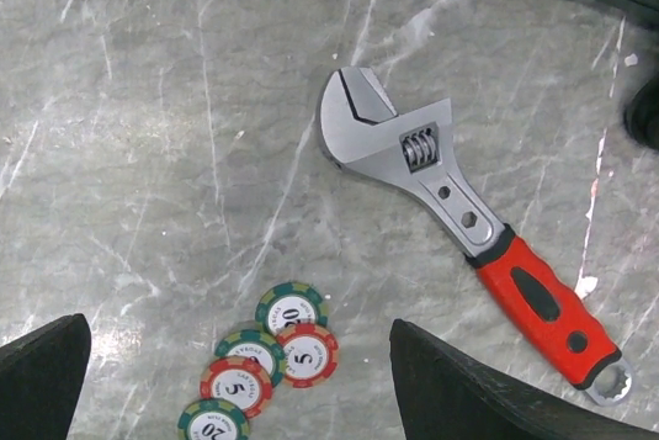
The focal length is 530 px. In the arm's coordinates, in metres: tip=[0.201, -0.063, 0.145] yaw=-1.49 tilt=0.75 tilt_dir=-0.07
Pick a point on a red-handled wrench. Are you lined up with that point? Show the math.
Red-handled wrench: at (392, 147)
Spot straight below the gripper: (213, 262)
Gap right in the image ≈ 0.089 m
Gap up in the image ≈ 0.061 m
Image right, in the arm's axes = (cos(yaw), sin(yaw)) = (cos(-1.49), sin(-1.49)) = (0.081, -0.997)
Image up, in the arm's axes = (-sin(yaw), cos(yaw)) = (0.997, 0.081)
Move = gap right * image right + gap up * image up = 0.089 * (0.081, -0.997) + 0.061 * (0.997, 0.081) = (0.068, -0.084) m
Target = tip + move = (0.201, -0.063) + (0.068, -0.084) = (0.269, -0.147) m
Distance to move = sqrt(0.068^2 + (-0.084)^2) = 0.108 m
Lined up (within 0.02 m)? 0.108 >= 0.02, so no
